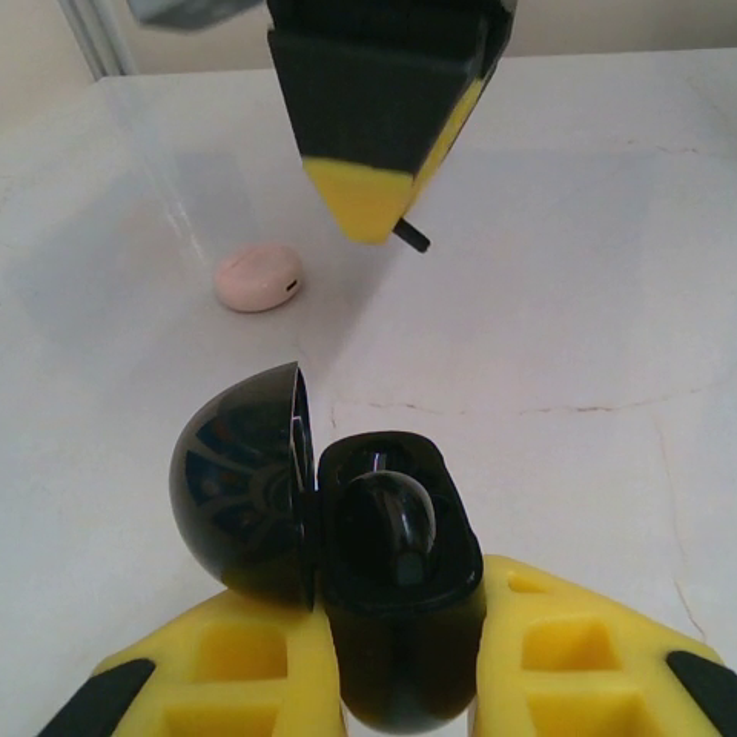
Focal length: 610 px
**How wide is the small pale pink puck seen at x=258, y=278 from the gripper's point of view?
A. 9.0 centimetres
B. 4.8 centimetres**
B

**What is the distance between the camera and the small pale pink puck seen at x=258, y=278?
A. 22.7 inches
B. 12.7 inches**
B

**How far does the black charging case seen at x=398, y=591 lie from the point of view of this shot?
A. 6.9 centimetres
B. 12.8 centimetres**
A

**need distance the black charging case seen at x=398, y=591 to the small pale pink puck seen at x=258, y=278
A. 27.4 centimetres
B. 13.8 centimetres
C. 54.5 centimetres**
A

